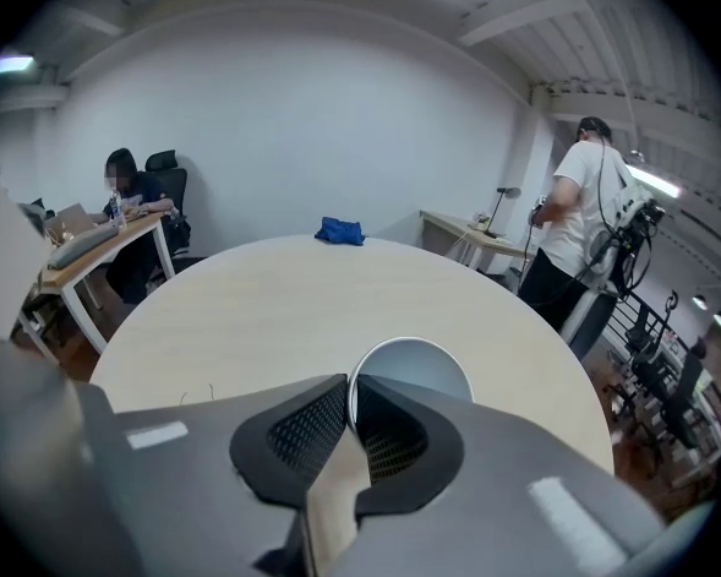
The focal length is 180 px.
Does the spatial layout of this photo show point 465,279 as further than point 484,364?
Yes

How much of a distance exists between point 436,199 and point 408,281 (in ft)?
5.642

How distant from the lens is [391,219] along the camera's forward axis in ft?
5.805

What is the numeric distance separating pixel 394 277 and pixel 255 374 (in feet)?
1.131

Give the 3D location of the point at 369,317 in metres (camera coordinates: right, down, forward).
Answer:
(0.014, 0.048, 0.301)

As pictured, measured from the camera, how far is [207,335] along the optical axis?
21.1 centimetres

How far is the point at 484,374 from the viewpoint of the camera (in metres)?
0.229

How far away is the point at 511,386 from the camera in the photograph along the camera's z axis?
21.2 centimetres

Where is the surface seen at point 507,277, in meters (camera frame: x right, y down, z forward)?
(2.020, -0.158, 2.167)

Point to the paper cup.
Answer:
(418, 364)

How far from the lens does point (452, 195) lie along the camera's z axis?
1.735m

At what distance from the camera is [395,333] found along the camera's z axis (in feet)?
0.916

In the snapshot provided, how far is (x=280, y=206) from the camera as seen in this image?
1.479m

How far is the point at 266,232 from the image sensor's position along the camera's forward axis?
5.152 feet

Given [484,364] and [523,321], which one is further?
[523,321]

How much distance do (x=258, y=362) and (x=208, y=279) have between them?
24.3 cm

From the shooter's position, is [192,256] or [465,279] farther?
[192,256]

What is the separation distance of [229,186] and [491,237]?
2.201 m
